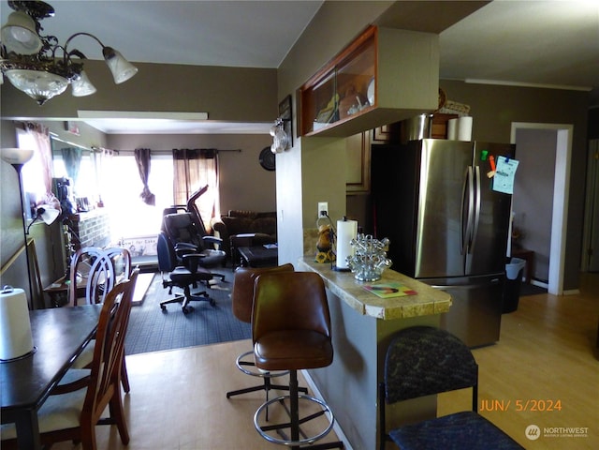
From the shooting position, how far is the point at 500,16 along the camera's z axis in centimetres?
228

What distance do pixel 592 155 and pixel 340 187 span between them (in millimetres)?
4940

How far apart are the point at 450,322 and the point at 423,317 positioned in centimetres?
148

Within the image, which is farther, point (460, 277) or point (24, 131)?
point (24, 131)

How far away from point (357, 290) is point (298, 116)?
1507 mm

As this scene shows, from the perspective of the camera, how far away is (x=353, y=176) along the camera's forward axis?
3.00 meters

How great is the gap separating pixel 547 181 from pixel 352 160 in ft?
11.4

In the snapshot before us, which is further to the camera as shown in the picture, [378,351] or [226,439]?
[226,439]

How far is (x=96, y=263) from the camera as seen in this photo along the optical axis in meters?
2.58

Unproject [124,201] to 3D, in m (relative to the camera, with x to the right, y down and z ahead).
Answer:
(-3.26, -0.44, 6.53)

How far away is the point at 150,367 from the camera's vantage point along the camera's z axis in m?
2.77

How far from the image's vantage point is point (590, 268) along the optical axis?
5.50 metres

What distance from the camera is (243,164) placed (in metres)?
6.94

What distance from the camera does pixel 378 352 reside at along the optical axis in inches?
61.1

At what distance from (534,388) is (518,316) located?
1454mm

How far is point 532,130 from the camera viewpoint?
4973mm

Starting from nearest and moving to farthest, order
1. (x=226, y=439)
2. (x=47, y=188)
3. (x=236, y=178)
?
(x=226, y=439) → (x=47, y=188) → (x=236, y=178)

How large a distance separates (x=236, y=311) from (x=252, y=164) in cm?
509

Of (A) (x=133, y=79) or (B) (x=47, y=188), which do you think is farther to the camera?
(B) (x=47, y=188)

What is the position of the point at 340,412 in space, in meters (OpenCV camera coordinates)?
(0.23, 1.06, 1.98)

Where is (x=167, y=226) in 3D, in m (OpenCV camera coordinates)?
(-1.74, 0.02, 4.62)

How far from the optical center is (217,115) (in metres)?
3.23

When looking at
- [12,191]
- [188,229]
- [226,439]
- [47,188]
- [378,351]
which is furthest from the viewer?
[188,229]
